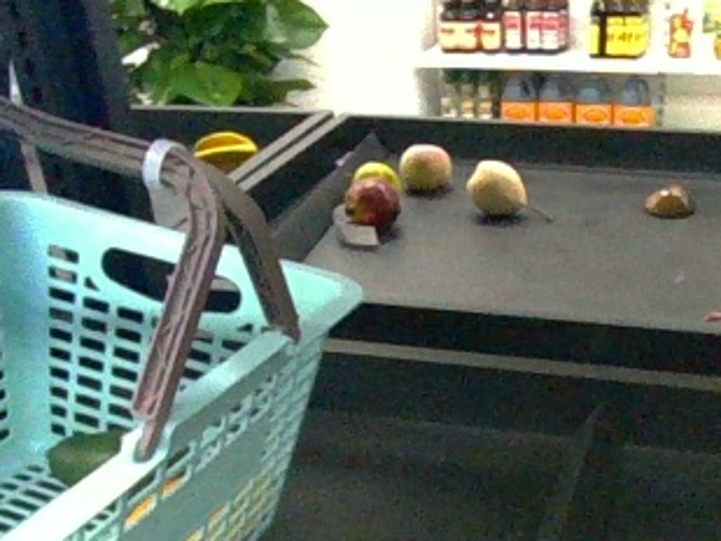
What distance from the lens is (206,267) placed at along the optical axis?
395 millimetres

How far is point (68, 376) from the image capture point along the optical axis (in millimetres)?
717

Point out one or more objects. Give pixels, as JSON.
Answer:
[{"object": "brown handle", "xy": [190, 304]}]

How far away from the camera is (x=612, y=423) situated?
0.800 meters

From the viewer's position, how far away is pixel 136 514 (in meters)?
0.420

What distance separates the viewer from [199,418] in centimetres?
44.1

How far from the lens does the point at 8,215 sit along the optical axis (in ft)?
2.268

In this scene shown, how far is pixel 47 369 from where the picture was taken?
2.366 ft

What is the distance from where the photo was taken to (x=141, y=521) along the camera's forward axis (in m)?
0.428
